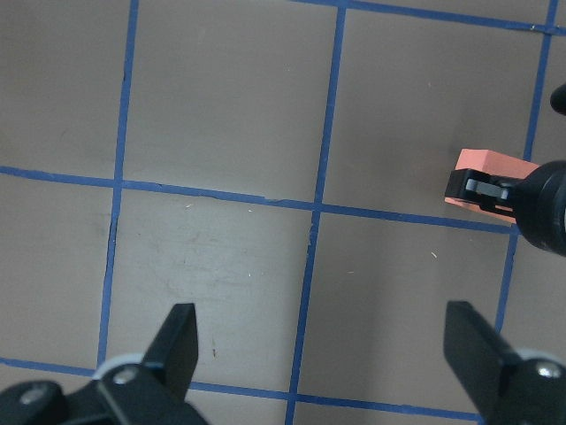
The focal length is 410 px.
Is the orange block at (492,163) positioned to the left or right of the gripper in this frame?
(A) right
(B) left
(A)
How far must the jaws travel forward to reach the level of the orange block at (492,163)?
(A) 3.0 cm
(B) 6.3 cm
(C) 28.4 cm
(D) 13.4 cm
(C)
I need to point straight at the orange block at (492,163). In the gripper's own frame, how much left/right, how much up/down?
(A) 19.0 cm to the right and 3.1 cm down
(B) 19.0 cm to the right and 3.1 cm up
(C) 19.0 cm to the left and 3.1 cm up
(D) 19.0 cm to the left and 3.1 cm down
(B)
